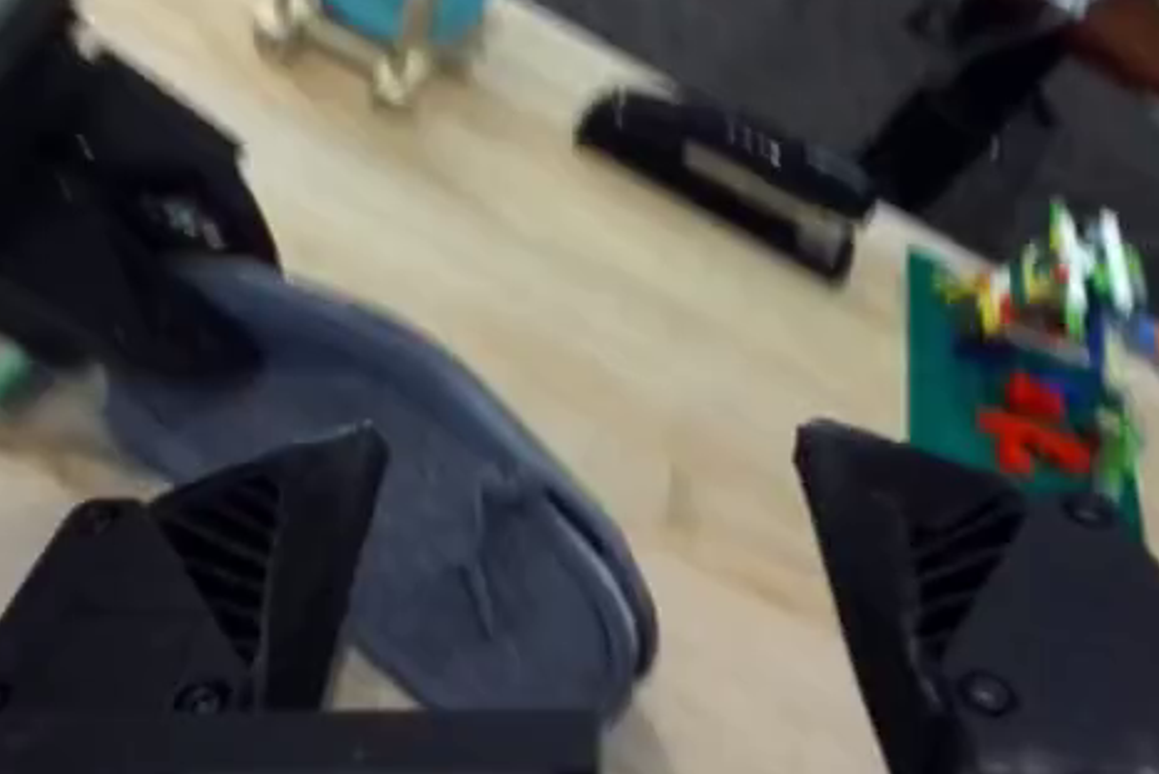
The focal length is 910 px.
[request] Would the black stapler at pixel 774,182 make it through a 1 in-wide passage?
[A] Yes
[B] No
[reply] B
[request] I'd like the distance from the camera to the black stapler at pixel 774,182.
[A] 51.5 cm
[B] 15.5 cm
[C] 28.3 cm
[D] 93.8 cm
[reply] A
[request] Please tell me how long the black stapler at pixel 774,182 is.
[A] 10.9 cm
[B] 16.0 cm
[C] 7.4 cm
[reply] B
